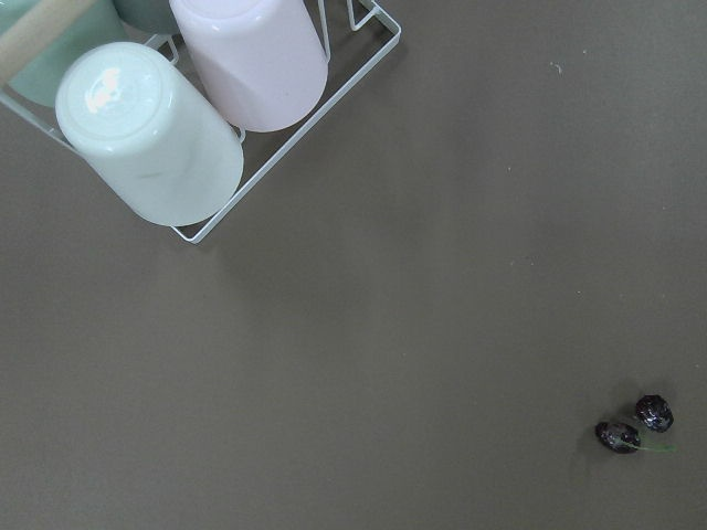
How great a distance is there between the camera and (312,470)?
37.2cm

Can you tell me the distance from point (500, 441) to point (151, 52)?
0.33 metres

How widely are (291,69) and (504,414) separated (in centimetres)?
28.0

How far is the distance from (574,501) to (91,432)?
0.35 metres

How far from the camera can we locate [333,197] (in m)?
0.39

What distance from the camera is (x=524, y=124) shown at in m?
0.40

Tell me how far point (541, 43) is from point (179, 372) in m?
0.38

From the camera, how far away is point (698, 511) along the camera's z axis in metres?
0.38

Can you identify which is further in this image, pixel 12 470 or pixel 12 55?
pixel 12 470

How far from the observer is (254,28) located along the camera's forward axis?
0.24 m

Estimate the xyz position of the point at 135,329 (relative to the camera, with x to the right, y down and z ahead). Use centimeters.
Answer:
(-16.0, 4.5, 37.6)

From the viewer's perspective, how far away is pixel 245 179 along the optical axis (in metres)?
0.39

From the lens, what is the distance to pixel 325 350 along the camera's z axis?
0.38m

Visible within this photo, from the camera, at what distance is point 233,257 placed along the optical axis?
383 mm

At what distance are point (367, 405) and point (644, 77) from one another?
33.7cm

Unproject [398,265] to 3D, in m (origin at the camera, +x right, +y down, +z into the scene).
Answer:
(0.033, -0.002, 0.387)

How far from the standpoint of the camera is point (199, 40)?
242 millimetres

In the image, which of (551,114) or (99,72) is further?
(551,114)

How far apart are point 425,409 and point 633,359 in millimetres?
162

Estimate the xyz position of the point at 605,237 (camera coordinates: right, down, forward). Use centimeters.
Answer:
(19.3, -2.3, 39.4)

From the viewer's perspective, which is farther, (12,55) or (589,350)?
(589,350)
